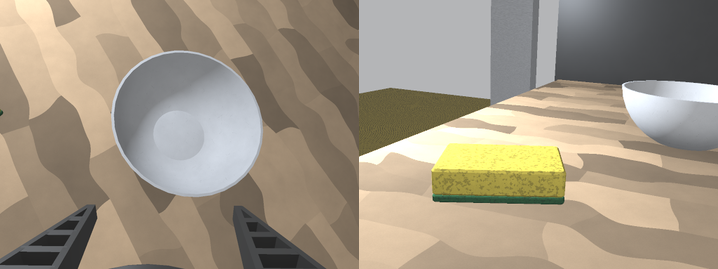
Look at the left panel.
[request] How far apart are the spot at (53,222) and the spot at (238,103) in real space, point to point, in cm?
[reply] I'd say 27.8cm.
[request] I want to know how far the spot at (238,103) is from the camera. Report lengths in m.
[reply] It's roughly 0.352m from the lens.
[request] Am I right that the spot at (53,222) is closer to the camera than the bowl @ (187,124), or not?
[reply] Yes
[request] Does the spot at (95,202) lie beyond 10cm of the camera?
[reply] Yes
